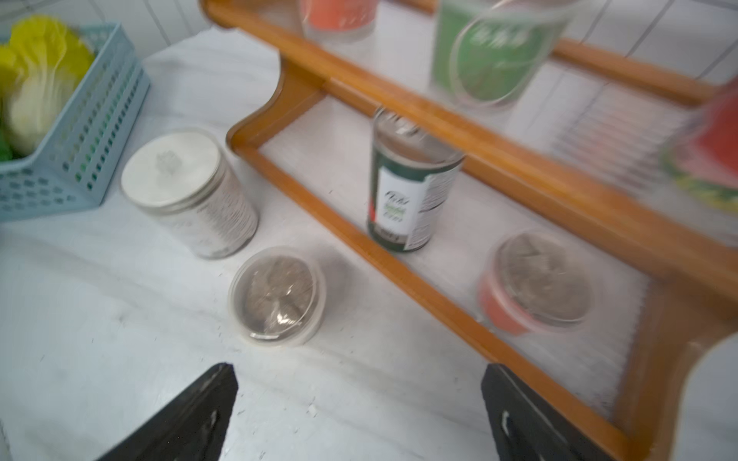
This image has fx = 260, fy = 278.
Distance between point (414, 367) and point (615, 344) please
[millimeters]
About 192 millimeters
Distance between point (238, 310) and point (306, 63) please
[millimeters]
About 192 millimeters
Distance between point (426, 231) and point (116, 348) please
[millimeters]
About 319 millimeters
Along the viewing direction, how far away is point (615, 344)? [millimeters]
About 242 millimeters
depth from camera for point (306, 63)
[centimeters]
About 20.7 centimeters
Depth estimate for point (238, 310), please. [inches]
About 8.1 inches
